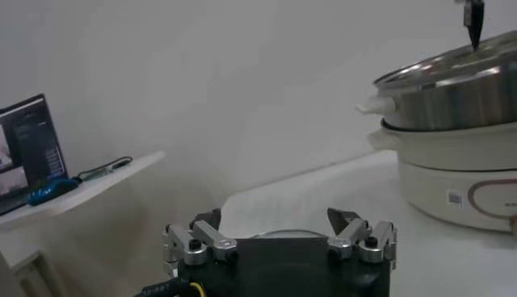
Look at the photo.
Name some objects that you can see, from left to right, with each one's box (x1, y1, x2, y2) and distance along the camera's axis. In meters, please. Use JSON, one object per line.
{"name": "laptop", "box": [0, 94, 68, 215], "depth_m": 0.701}
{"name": "blue computer mouse", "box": [27, 178, 79, 206], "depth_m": 0.516}
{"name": "stainless steel steamer pot", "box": [357, 31, 517, 132], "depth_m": 0.294}
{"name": "white electric pot", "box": [368, 123, 517, 171], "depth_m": 0.297}
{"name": "white electric pot", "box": [399, 162, 517, 233], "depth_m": 0.317}

